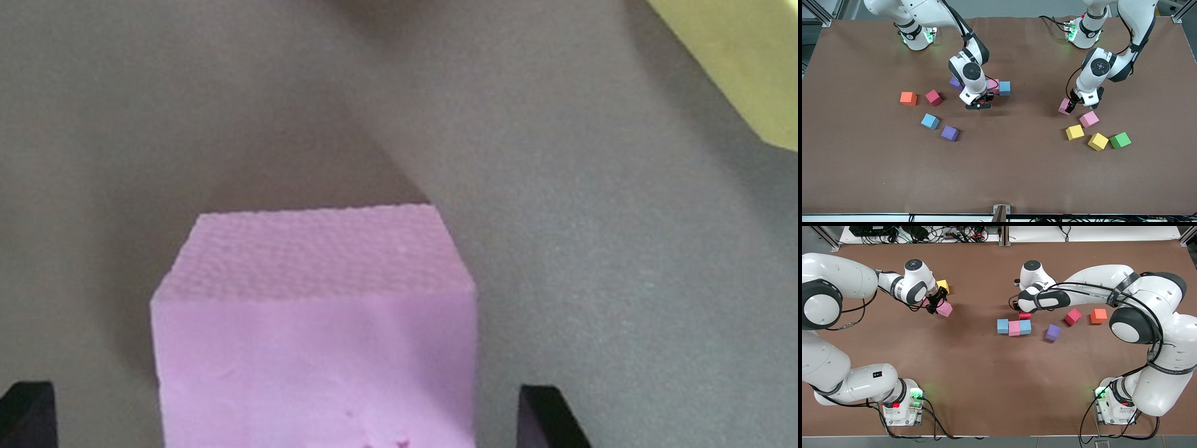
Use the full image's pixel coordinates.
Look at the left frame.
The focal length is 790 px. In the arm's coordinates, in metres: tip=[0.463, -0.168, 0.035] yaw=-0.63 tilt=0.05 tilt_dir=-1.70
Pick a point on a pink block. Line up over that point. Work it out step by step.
Pink block: pixel (314, 406)
Where the gripper would land: (286, 429)
Offset right in the picture ≈ 0.006 m
Offset up in the picture ≈ 0.014 m
Picture right, in the arm's axes = (cos(yaw), sin(yaw)) = (cos(-0.63), sin(-0.63)) = (0.808, -0.589)
Picture up, in the arm's axes = (-sin(yaw), cos(yaw)) = (0.589, 0.808)
Move = offset right × picture right + offset up × picture up = 0.006 × (0.808, -0.589) + 0.014 × (0.589, 0.808) = (0.013, 0.008) m
Target = tip + move = (0.463, -0.168) + (0.013, 0.008) = (0.476, -0.160) m
Distance to move = √(0.013² + 0.008²) = 0.015 m
Lined up to begin with (within 0.02 m)? 0.015 < 0.02, so yes
